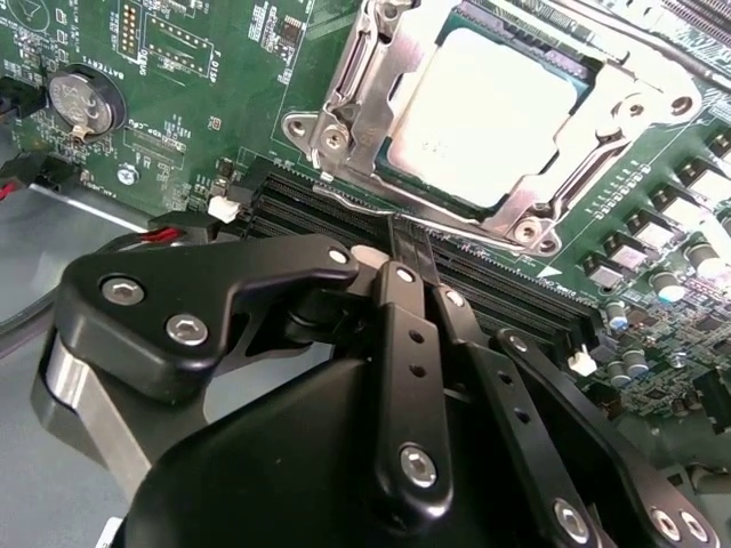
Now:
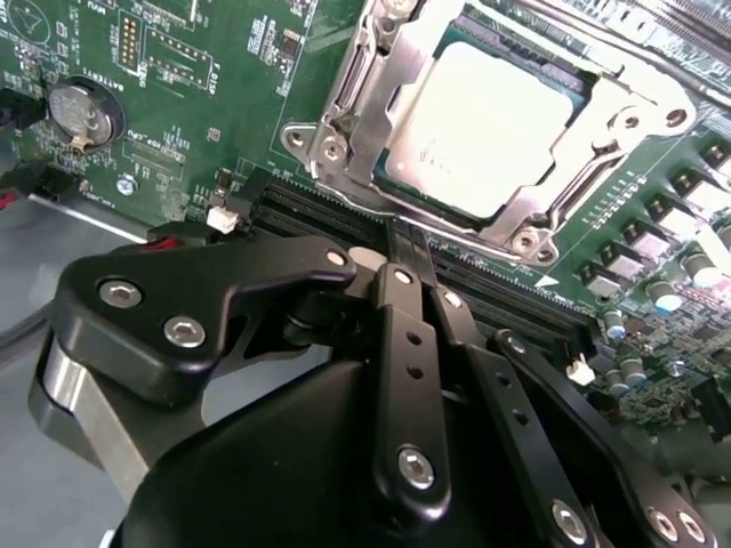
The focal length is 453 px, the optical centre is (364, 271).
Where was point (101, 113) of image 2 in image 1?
[101, 102]
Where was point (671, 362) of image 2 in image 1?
[673, 353]
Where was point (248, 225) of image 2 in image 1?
[249, 215]
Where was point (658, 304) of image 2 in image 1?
[661, 295]
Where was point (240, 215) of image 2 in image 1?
[241, 204]
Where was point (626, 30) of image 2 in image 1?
[632, 15]
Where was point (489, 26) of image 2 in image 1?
[492, 12]
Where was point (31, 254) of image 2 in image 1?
[33, 243]
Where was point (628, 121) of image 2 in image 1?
[633, 109]
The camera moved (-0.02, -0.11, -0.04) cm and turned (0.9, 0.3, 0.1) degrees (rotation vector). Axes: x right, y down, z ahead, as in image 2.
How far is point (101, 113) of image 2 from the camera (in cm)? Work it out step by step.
Same point in image 1: (101, 102)
Lens distortion: small
Without the rotation = (101, 102) rotated by (-0.9, -0.3, -0.1) degrees = (99, 110)
Disparity in y = 110 - 113 = -3 px, too small to triangulate
Estimated depth: about 14.2 cm
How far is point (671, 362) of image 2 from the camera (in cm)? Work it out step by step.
Same point in image 1: (673, 353)
Lens distortion: small
Without the rotation = (673, 353) rotated by (-0.9, -0.3, -0.1) degrees = (671, 360)
Disparity in y = 360 - 362 = -2 px, too small to triangulate
Estimated depth: about 18.4 cm
